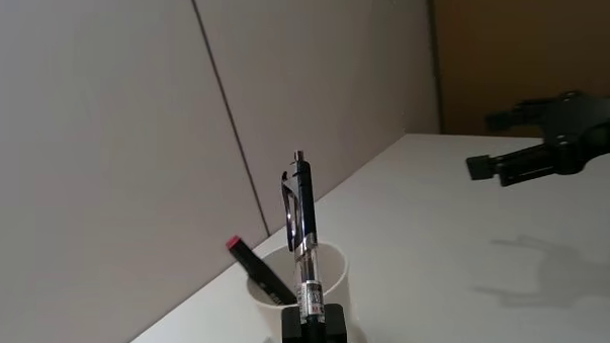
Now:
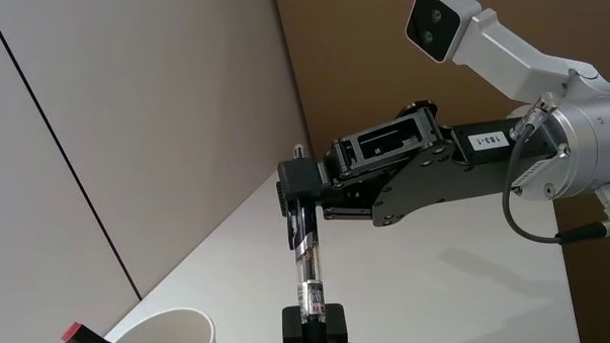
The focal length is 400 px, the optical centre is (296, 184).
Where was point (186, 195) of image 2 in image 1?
[317, 148]
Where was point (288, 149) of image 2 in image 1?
[417, 116]
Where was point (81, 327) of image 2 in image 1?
[239, 240]
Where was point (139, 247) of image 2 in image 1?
[272, 189]
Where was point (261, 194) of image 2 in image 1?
[385, 157]
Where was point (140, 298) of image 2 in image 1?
[268, 234]
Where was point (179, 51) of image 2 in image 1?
[328, 9]
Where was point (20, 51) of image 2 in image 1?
[201, 4]
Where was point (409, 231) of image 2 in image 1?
[543, 213]
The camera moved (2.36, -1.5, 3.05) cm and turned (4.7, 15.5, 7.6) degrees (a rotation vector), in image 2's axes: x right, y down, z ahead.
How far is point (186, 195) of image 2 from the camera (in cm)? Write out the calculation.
In image 1: (317, 148)
Lens distortion: small
Corrected for the turn = (317, 148) rotated by (-4.7, -15.5, -7.6) degrees = (205, 185)
Disparity in x = 205 − 186 = 19 px
Pixels from centre = 205 − 296 = -91 px
Depth = (focal length × move right − pixels from centre × move ahead) / disparity = (400 × 2.36 − (-91) × 3.05) / 19 = (944 − (-277.55)) / 19 = 1221.55 / 19 = 64.3 cm
